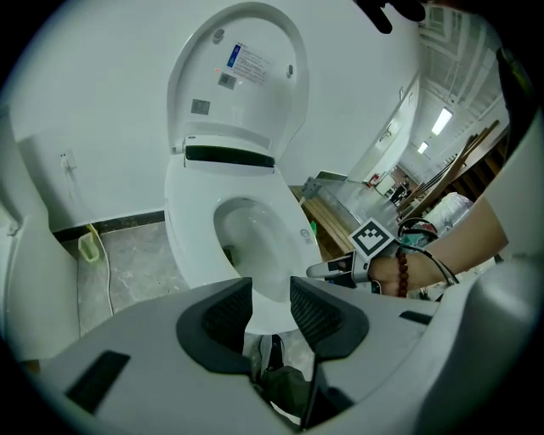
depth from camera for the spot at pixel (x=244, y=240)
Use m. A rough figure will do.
0.52 metres
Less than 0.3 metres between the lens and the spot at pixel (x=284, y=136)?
nope
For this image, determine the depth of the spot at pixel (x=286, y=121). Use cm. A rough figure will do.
42 centimetres
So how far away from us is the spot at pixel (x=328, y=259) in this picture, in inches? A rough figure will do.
33 inches
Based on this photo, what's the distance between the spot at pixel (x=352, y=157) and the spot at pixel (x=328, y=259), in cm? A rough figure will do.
127 centimetres
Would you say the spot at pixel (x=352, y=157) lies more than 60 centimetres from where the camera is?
yep
